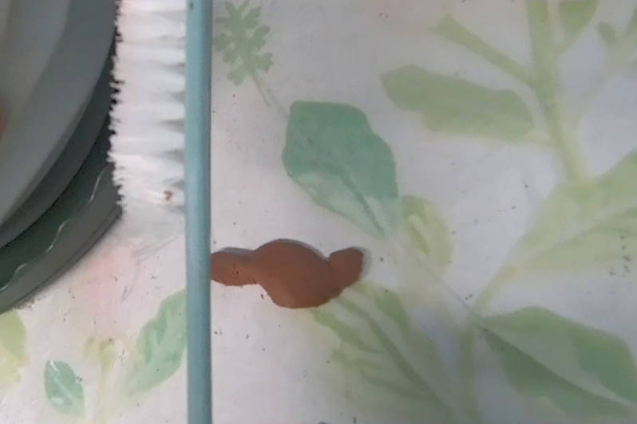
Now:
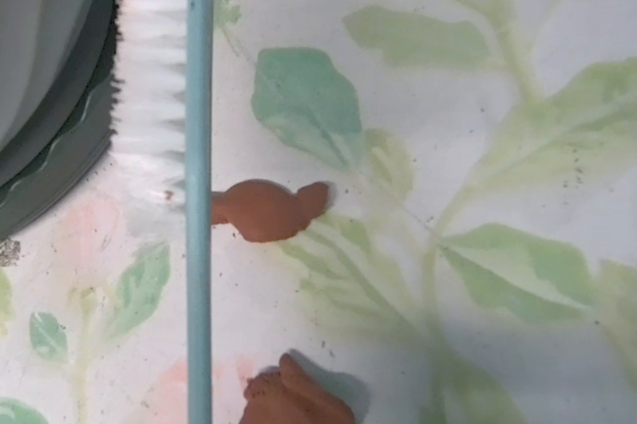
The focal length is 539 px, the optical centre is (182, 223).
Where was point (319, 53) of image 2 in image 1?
[355, 111]
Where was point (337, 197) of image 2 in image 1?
[371, 265]
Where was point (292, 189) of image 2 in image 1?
[324, 253]
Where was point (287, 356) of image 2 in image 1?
out of view
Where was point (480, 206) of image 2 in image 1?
[522, 287]
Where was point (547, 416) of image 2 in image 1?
out of view
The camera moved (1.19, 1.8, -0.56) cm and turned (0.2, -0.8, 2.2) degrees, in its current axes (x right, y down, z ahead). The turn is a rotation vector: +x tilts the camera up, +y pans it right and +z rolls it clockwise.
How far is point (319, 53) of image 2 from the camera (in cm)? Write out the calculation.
Match in image 1: (355, 111)
Lens distortion: small, but non-square pixels can throw off triangulation
Depth ≈ 18.5 cm
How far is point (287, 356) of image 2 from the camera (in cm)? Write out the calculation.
Match in image 1: out of view, so can't triangulate
Depth ≈ 15.7 cm
